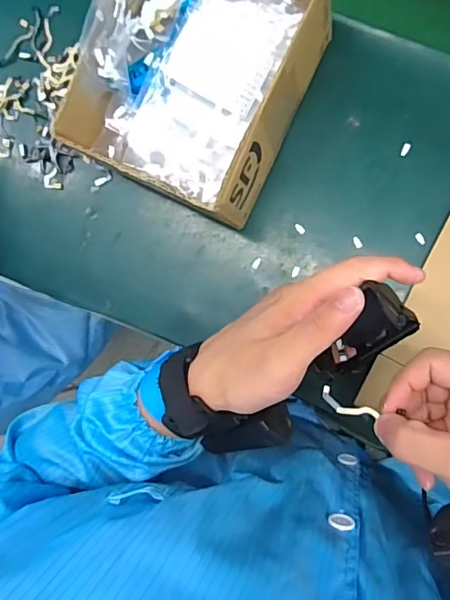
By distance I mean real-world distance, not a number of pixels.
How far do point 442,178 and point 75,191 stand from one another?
35.1cm

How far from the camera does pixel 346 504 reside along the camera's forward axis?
366mm

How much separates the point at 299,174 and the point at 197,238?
114mm

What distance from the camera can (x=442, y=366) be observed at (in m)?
0.274

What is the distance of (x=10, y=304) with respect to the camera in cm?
69.2

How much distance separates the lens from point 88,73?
0.395 m

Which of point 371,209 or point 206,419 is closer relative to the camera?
point 206,419

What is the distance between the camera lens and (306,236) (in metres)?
0.452

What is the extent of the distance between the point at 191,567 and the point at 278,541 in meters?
0.067

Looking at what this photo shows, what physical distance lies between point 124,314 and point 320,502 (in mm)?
257

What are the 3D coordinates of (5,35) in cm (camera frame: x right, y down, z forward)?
(-20.7, -25.4, 51.3)

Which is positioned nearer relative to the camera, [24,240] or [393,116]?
[393,116]

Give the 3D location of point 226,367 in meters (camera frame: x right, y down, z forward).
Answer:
(0.002, 0.042, 0.299)

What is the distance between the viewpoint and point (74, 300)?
50.3 cm

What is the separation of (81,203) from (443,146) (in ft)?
1.143

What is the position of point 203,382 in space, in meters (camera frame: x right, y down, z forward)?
(-0.012, 0.053, 0.310)

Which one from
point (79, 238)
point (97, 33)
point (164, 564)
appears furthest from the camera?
point (79, 238)

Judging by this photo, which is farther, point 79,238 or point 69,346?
point 69,346

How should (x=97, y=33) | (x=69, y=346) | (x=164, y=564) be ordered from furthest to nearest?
(x=69, y=346) → (x=97, y=33) → (x=164, y=564)

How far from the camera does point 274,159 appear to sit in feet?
1.468

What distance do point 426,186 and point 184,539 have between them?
352 mm

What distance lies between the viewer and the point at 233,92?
39.0 centimetres

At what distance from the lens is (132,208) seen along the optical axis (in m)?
0.489
